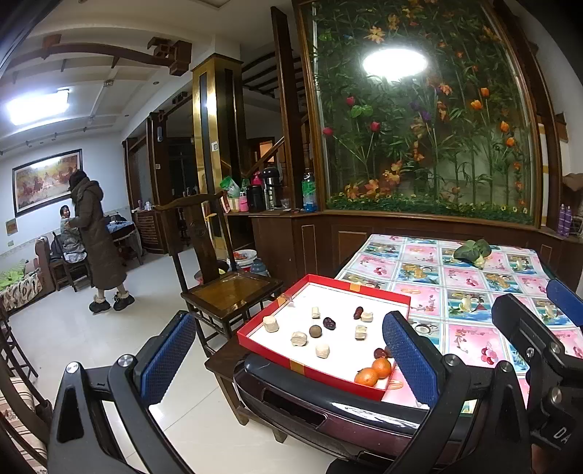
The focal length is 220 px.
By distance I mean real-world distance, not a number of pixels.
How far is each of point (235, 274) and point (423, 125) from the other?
5.418ft

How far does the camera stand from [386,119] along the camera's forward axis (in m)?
1.328

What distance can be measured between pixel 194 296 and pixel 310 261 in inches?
41.33

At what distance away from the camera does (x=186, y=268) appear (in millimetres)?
2899

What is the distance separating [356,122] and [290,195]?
32.24 inches

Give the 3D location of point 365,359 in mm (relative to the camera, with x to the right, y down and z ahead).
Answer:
(125, 184, 319)

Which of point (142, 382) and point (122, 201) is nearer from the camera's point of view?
point (142, 382)

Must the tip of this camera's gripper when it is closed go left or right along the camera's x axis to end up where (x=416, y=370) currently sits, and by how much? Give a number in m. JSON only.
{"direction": "right", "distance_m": 0.052}

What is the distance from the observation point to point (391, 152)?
4.612ft

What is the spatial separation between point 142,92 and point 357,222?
12.721ft

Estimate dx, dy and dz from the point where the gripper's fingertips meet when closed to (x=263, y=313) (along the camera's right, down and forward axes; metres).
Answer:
(-0.050, 0.097, 0.297)

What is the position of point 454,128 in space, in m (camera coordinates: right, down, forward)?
(1.156, -0.826, 1.086)

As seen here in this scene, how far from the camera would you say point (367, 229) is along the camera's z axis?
5.263 feet

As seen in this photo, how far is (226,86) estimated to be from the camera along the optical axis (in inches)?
76.47

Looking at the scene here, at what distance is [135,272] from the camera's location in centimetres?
288.7

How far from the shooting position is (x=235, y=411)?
0.779 m

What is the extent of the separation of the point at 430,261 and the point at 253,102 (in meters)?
4.805

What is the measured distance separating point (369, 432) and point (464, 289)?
46.0cm

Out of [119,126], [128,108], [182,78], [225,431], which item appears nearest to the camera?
[225,431]

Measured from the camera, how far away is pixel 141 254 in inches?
138.84

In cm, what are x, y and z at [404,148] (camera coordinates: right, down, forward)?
(82.1, -69.7, 134.2)

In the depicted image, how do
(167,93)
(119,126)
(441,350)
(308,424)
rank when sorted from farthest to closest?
(119,126)
(167,93)
(441,350)
(308,424)

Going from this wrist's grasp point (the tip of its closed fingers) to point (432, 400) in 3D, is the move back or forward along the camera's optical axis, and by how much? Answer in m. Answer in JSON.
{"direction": "back", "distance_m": 0.077}

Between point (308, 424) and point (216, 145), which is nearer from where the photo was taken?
point (308, 424)

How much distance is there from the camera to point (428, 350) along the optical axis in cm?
7.1

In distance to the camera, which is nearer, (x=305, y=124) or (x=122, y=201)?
(x=305, y=124)

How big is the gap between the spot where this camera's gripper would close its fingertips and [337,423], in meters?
0.232
